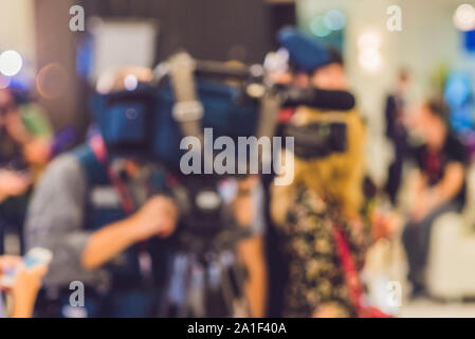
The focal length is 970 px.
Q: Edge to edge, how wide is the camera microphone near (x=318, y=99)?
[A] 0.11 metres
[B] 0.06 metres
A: [B]
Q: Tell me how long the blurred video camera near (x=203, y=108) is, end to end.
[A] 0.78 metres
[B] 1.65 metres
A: [A]
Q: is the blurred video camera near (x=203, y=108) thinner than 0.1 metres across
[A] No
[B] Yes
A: [A]
